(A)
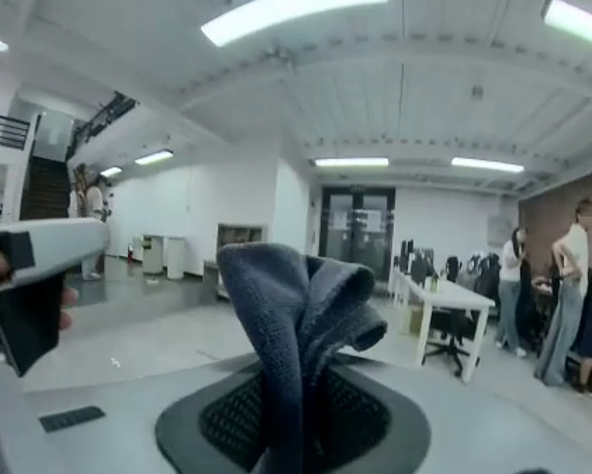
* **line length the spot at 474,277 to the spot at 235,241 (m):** 3.84
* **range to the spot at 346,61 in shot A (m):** 1.55
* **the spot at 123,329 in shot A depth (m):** 1.82
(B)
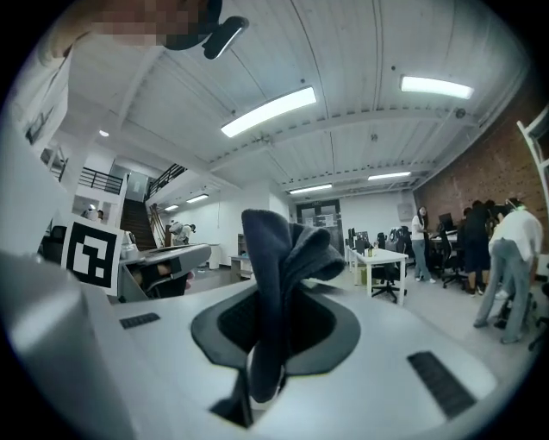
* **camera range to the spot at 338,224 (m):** 4.60
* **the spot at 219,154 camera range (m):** 2.53
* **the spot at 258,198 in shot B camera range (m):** 3.64
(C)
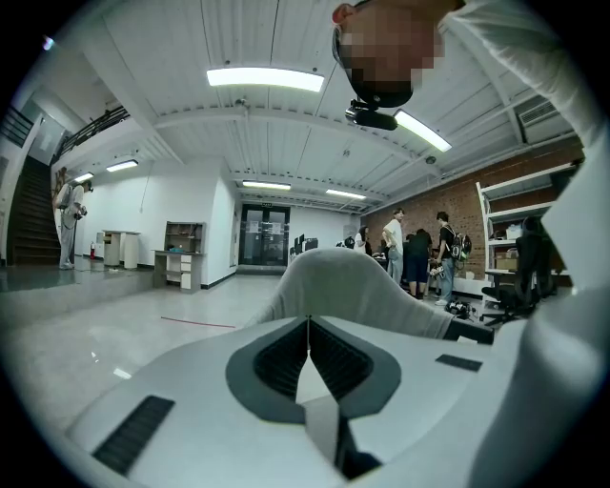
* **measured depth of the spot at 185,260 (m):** 2.08
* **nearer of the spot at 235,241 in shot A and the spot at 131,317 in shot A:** spot at 131,317 in shot A
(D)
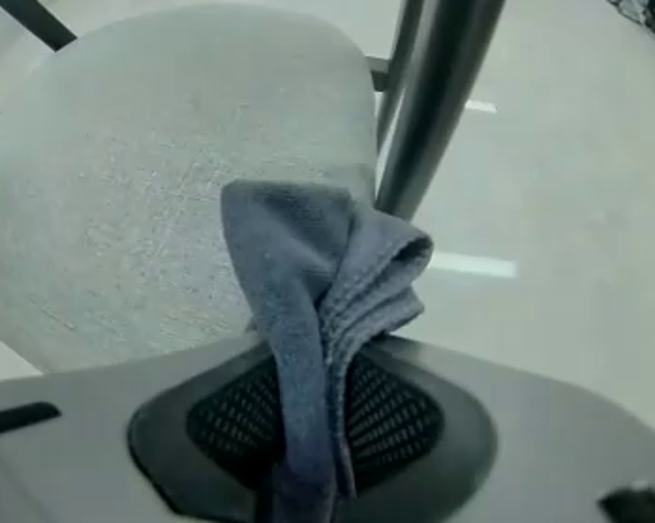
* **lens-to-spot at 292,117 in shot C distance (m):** 1.70
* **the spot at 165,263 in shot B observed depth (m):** 0.13
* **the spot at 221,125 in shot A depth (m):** 3.24
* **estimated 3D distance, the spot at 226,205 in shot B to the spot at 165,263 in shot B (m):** 4.32
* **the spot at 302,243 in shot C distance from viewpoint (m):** 3.44
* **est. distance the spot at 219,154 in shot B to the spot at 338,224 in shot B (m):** 4.48
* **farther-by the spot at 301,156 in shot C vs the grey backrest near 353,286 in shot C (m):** 2.55
